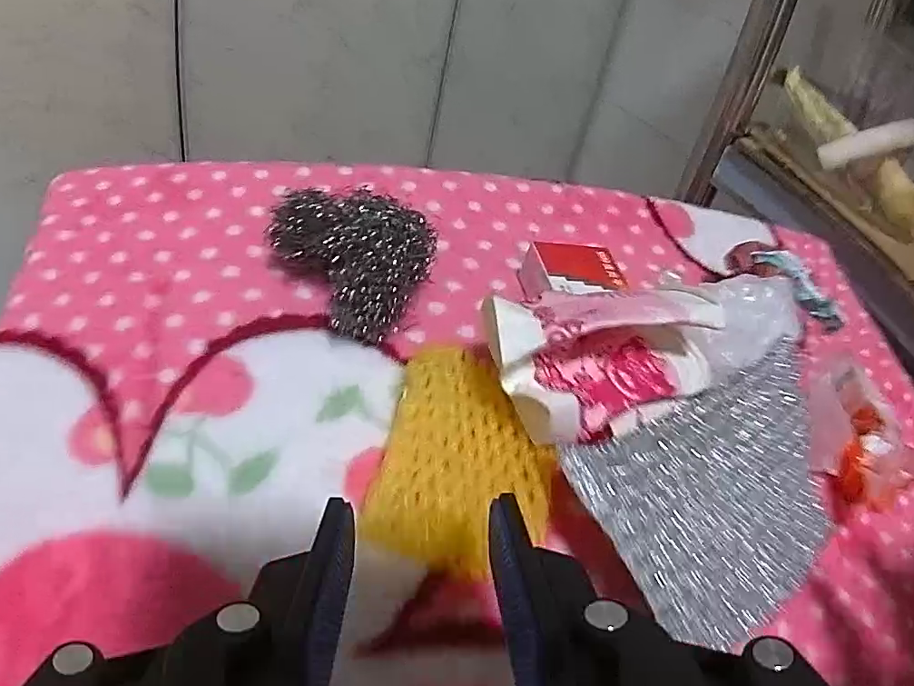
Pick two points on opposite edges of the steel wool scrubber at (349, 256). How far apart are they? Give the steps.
True size ≈ 6.6 cm
Edge pixels: (272, 210), (414, 295)
Size in the image = √((414 - 272)² + (295 - 210)²) = 165 px
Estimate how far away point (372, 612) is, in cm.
14.8
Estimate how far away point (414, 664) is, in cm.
14.0
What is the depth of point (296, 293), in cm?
22.7
